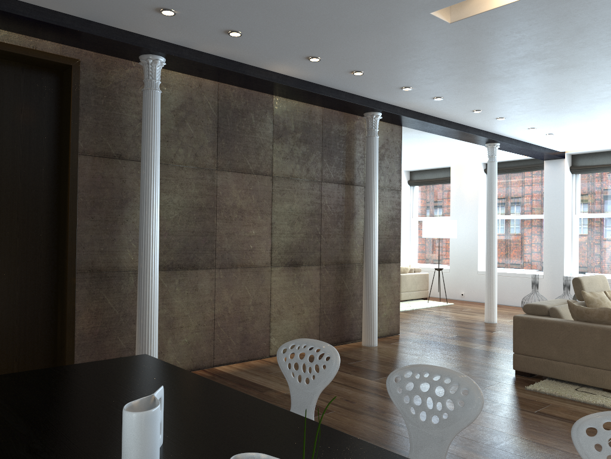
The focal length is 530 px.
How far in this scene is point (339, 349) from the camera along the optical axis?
630 centimetres

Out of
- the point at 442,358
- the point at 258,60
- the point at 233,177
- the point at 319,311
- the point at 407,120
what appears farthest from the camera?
the point at 407,120

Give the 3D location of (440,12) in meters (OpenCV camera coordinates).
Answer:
(1.01, -1.63, 3.99)

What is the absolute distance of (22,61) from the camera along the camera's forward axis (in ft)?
14.3

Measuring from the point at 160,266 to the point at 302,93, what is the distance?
7.84 feet

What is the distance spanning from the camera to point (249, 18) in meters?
4.04

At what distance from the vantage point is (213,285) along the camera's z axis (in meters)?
5.37

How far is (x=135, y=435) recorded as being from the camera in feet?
4.27

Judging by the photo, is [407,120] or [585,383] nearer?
[585,383]

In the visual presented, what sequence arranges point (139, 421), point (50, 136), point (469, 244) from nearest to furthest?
1. point (139, 421)
2. point (50, 136)
3. point (469, 244)

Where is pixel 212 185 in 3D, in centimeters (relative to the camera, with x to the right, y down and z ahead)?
(-94, -44, 536)

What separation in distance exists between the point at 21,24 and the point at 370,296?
4.55 meters

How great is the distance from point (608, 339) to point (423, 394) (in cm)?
341

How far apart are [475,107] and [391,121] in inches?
42.4

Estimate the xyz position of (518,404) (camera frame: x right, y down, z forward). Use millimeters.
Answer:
(1734, 1423, 4315)

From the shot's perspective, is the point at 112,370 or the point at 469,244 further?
the point at 469,244

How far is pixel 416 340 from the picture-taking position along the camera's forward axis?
6.97 meters

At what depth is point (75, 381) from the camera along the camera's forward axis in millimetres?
2169

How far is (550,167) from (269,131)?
6.73m

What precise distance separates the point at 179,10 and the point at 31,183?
193 cm

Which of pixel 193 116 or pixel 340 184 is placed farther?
pixel 340 184

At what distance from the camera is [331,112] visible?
6.48 m

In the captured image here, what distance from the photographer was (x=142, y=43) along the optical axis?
14.5 feet
